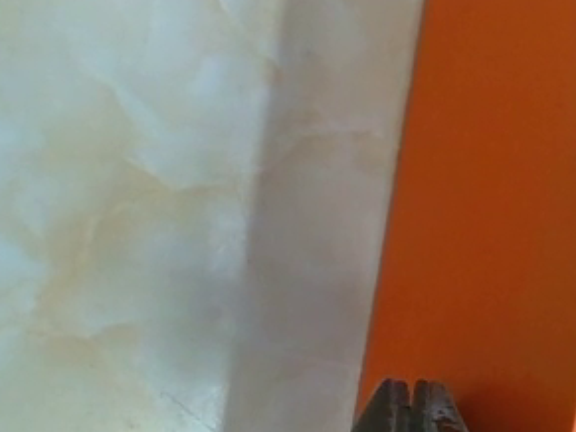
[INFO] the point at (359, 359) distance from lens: 177 mm.
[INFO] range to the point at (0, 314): 150 mm.
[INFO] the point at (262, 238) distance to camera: 166 mm.
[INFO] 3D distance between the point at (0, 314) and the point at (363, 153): 72 mm.
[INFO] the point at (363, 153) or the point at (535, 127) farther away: The point at (363, 153).
